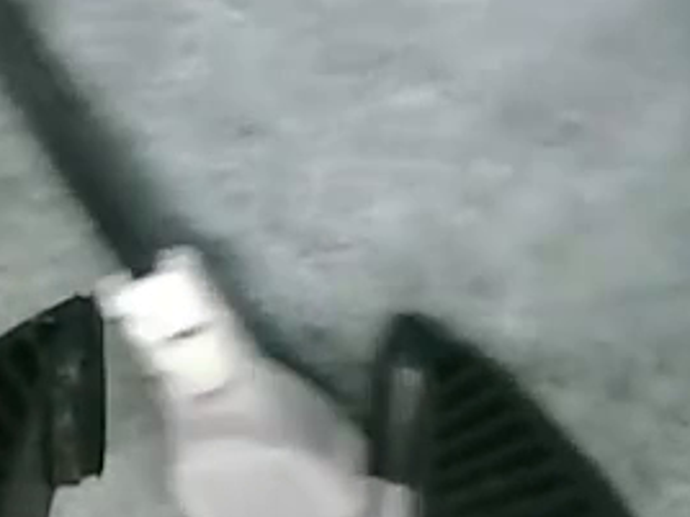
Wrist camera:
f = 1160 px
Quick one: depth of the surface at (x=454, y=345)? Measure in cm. Depth: 11.7 cm.
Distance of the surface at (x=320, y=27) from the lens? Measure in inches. Around 3.8 in.
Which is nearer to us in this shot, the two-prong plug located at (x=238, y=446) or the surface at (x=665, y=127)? It looks like the surface at (x=665, y=127) is nearer.
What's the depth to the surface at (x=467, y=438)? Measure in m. I'd say 0.107 m.
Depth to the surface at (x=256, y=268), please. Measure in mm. Looks like 116 mm.
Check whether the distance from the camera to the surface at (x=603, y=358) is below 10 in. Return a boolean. True
